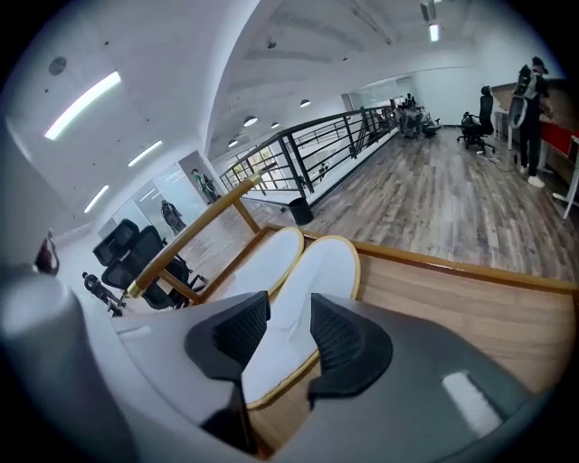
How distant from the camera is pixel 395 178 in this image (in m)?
1.469

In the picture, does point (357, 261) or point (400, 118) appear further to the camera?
point (400, 118)

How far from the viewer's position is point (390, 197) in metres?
1.247

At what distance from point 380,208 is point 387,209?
0.073 m

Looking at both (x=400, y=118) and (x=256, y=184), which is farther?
(x=400, y=118)

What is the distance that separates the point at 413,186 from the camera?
1.194 metres

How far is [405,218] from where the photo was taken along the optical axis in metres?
0.954

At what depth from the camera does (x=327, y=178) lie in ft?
6.995

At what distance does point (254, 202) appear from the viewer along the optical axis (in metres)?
3.203

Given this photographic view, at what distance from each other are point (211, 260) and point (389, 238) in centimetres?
216.1

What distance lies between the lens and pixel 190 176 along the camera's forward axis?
4.184m

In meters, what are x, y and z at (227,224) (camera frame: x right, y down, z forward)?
(-1.353, -0.001, 2.780)

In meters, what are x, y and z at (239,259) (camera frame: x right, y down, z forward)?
(-0.125, 0.084, 0.316)

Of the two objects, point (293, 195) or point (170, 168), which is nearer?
point (293, 195)

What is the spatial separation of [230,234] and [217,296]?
7.291 feet

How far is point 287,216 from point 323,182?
0.821 metres

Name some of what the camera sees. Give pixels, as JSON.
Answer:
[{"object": "slippers", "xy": [303, 290]}]

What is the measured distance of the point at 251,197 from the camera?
128.49 inches
